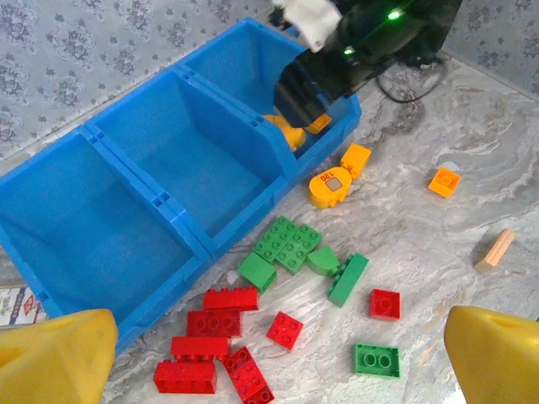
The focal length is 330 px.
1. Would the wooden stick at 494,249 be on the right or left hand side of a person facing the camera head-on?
Left.
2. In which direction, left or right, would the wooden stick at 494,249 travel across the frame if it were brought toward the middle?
Left.
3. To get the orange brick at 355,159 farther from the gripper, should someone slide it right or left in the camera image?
Right.
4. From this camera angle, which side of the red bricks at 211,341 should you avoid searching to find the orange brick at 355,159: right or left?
Left.
